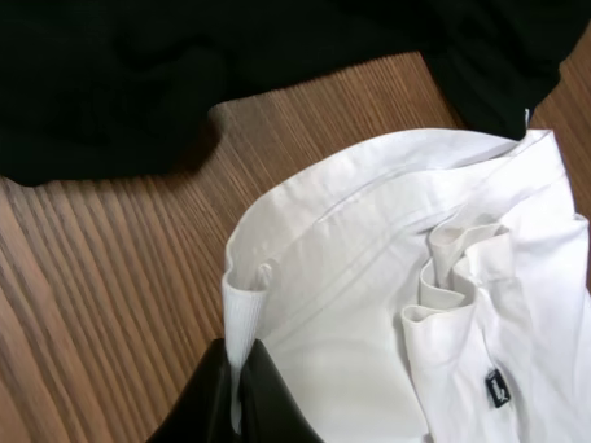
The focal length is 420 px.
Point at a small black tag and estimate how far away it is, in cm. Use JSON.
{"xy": [494, 382], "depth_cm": 22.9}
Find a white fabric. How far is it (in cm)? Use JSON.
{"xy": [408, 254], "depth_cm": 22.9}
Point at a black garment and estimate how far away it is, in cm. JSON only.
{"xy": [39, 79], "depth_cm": 16.8}
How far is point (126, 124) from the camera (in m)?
0.176
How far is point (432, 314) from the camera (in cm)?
22.2
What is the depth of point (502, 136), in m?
0.246
